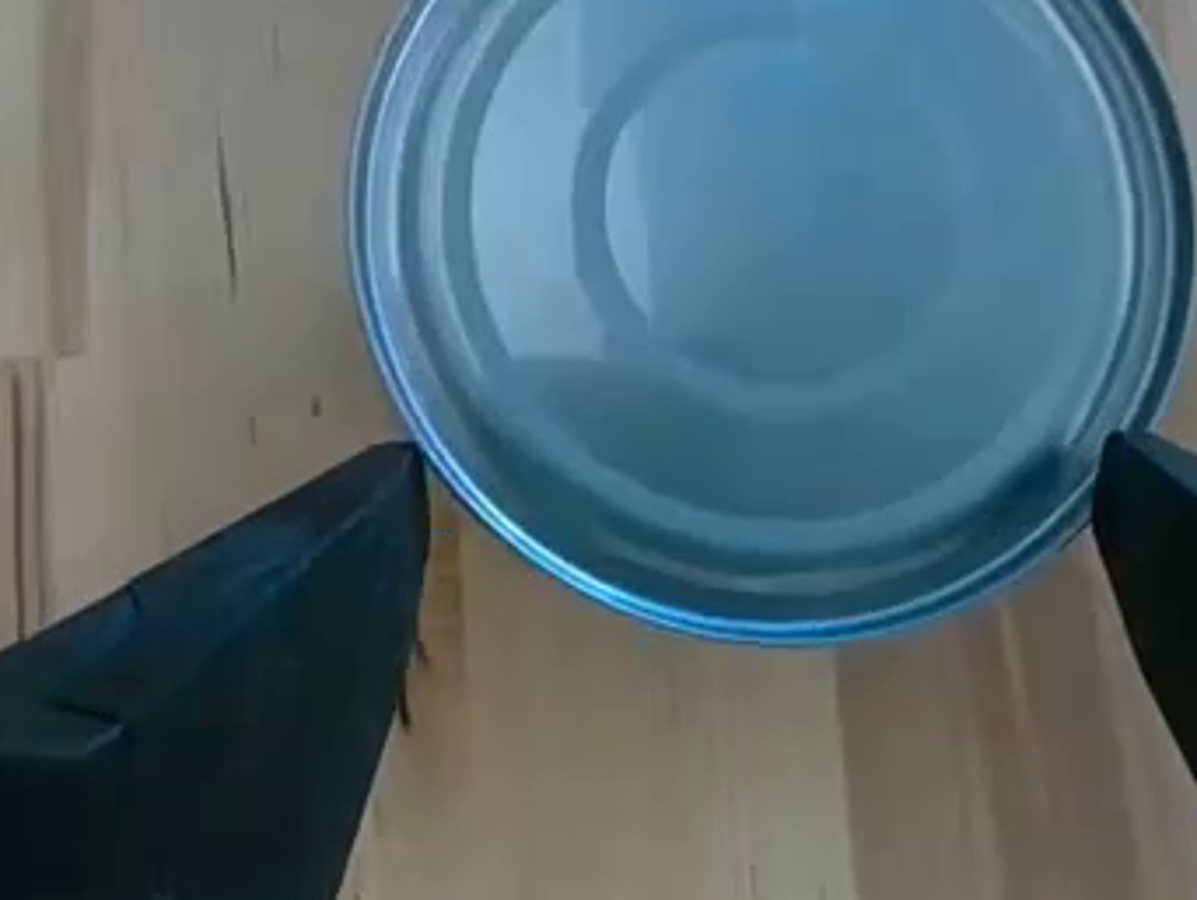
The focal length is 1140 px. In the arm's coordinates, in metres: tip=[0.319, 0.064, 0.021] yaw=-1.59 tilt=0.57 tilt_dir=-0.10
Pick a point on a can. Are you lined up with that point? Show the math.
Can: at (775, 180)
Where the gripper would land: (778, 489)
Error right in the picture: about 0.000 m
Error up in the picture: about 0.031 m
Picture right, in the arm's axes = (cos(yaw), sin(yaw)) = (cos(-1.59), sin(-1.59)) = (-0.019, -1.000)
Picture up, in the arm's axes = (-sin(yaw), cos(yaw)) = (1.000, -0.019)
Move = error right * picture right + error up * picture up = 0.000 * (-0.019, -1.000) + 0.031 * (1.000, -0.019) = (0.031, -0.001) m
New position = tip + move = (0.319, 0.064) + (0.031, -0.001) = (0.350, 0.063) m
Distance to move = sqrt(0.031^2 + (-0.001)^2) = 0.031 m
Lined up (within 0.02 m)? 0.031 >= 0.02, so no
